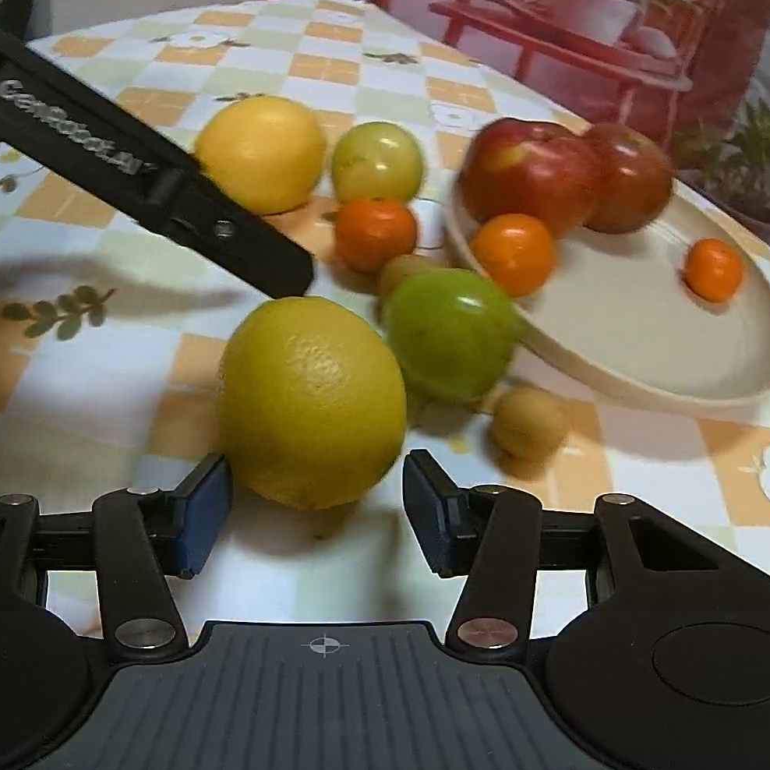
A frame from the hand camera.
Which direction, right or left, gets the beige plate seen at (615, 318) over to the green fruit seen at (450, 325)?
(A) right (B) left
B
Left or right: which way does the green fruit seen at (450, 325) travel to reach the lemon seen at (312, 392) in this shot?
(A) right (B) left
B
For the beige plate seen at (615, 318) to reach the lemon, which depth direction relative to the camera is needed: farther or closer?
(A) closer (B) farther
A
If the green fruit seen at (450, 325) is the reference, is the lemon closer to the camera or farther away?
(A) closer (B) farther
A
